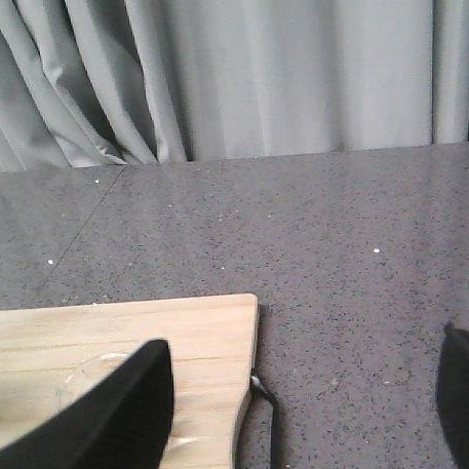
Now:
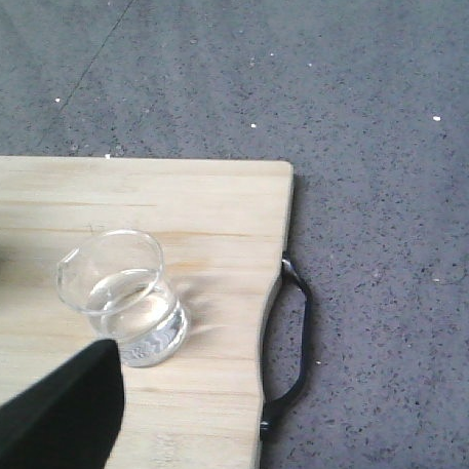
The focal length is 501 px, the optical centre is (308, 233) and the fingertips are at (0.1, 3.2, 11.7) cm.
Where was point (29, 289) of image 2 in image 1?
[24, 422]
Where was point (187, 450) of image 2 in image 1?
out of view
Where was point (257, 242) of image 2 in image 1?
[227, 363]
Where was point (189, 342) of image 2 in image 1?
[169, 455]
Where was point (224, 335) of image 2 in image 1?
[200, 445]
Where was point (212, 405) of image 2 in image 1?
out of view
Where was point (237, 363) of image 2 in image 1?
out of view
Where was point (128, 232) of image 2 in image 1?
[119, 355]
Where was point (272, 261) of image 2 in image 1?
[241, 377]
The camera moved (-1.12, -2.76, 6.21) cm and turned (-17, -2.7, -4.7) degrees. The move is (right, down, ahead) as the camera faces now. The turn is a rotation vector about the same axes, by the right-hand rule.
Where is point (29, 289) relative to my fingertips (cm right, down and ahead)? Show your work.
Match in image 1: (24, 422)
Lens distortion: small
With the camera's turn undone = (24, 422) rotated by (17, 2.7, 4.7) degrees = (62, 242)
Disparity in y = 242 - 289 = -47 px
Pixels from centre = 242 - 233 = 9 px
Depth = (focal length * move down - pixels from centre * move ahead) / disparity = (501 * (-2.76) - 9 * 6.21) / (-47) = (-1382.76 - 55.89) / (-47) = -1438.65 / (-47) = 30.6 cm
Right of the camera = (x - centre x) * depth / focal length = (29 - 308) * 30.6 / 501 = -17.0 cm
Down from the camera = (y - centre y) * depth / focal length = (289 - 233) * 30.6 / 501 = 3.4 cm
From the fingertips = (right, down, depth) - fingertips = (-17.0, 3.4, 30.6) - (0.1, 3.2, 11.7) = (-17.1, 0.2, 18.9) cm
If I closed now, would that point be between the fingertips? no
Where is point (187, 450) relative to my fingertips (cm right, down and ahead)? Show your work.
Match in image 1: out of view, so can't triangulate
Depth by eye ~ 23.9 cm
Right of the camera ~ -5.7 cm
Down from the camera ~ 10.2 cm
From the fingertips = (right, down, depth) - fingertips = (-5.7, 10.2, 23.9) - (0.1, 3.2, 11.7) = (-5.8, 7.0, 12.2) cm
If I closed now, would that point be between the fingertips? no
